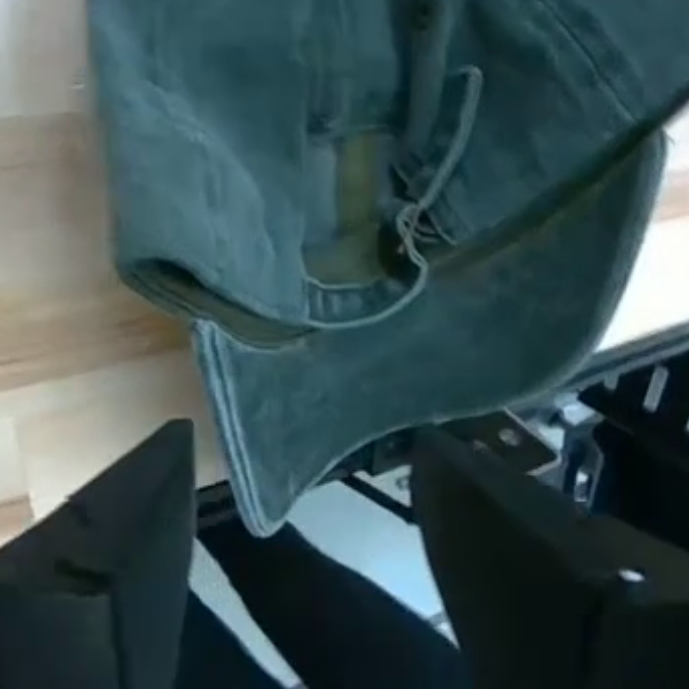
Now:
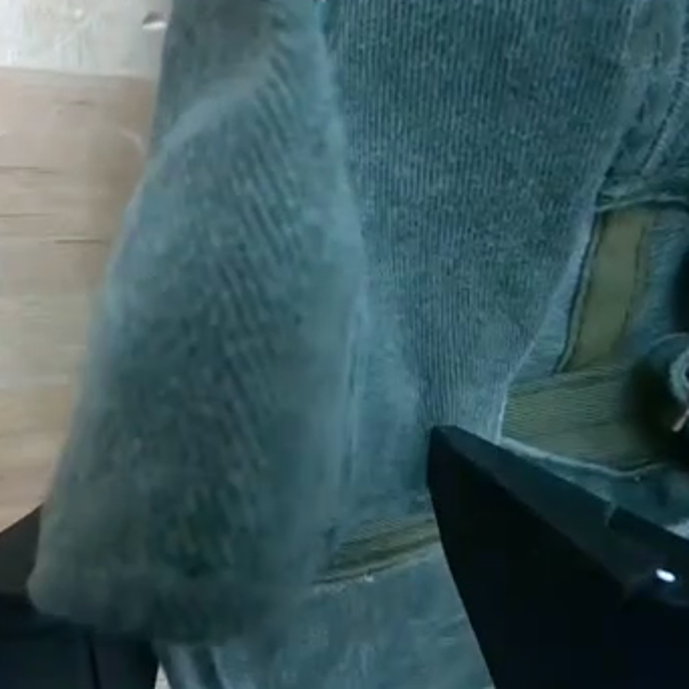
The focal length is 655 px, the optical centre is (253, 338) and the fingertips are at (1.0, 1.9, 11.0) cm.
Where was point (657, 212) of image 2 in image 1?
[370, 136]
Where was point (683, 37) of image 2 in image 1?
[340, 41]
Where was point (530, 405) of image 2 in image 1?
[317, 255]
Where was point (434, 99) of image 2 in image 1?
[209, 92]
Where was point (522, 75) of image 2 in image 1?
[251, 72]
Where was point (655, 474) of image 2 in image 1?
[380, 282]
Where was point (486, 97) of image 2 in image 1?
[235, 86]
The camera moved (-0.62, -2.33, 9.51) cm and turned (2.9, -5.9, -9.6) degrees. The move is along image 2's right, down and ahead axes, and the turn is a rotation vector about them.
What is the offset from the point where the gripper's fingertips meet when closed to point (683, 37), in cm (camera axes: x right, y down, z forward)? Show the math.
Same point in image 1: (340, 41)
Lens distortion: small
Without the rotation = (340, 41) rotated by (-2.9, 5.9, 9.6) degrees = (453, 98)
Parallax in x = 453 - 683 = -230 px
Pixels from centre = 453 - 253 = 200 px
Depth = (focal length * move right - pixels from centre * move ahead) / parallax = (655 * (-0.62) - 200 * 9.51) / (-230) = (-406.1 - 1902) / (-230) = -2308.1 / (-230) = 10.0 cm
Right of the camera ≈ 6.7 cm
Down from the camera ≈ -4.7 cm
Offset = (right, down, depth) - fingertips = (6.7, -4.7, 10.0) - (1.0, 1.9, 11.0) = (5.7, -6.6, -1.0) cm
Would the fingertips close on that exact spot? no
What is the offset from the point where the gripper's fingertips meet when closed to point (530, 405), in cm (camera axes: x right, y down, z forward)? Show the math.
Same point in image 1: (317, 255)
Lens distortion: small
Without the rotation = (317, 255) rotated by (-2.9, 5.9, 9.6) degrees = (396, 305)
Parallax in x = 396 - 530 = -134 px
Pixels from centre = 396 - 253 = 143 px
Depth = (focal length * move right - pixels from centre * move ahead) / parallax = (655 * (-0.62) - 143 * 9.51) / (-134) = (-406.1 - 1359.93) / (-134) = -1766.03 / (-134) = 13.2 cm
Right of the camera = (x - centre x) * depth / focal length = (530 - 253) * 13.2 / 655 = 5.6 cm
Down from the camera = (y - centre y) * depth / focal length = (405 - 338) * 13.2 / 655 = 1.4 cm
Offset = (right, down, depth) - fingertips = (5.6, 1.4, 13.2) - (1.0, 1.9, 11.0) = (4.6, -0.5, 2.2) cm
Would the fingertips close on that exact spot? no
